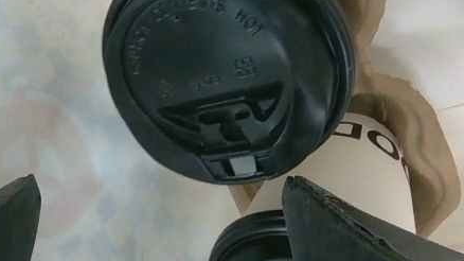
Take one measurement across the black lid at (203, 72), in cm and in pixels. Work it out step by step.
Real size ≈ 8.0 cm
Edges: (120, 114), (338, 5)
Size in pixels = √((338 − 120)² + (114 − 5)²) = 244 px
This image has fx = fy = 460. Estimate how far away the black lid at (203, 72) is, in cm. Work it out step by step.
Distance from the camera = focal length × real size / size in pixels = 460 × 8.0 / 244 = 15.1 cm
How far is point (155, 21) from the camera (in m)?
0.145
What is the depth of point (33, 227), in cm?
14.2
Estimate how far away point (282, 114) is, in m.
0.147
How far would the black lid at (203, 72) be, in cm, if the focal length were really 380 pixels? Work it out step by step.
Distance from the camera = focal length × real size / size in pixels = 380 × 8.0 / 244 = 12.5 cm
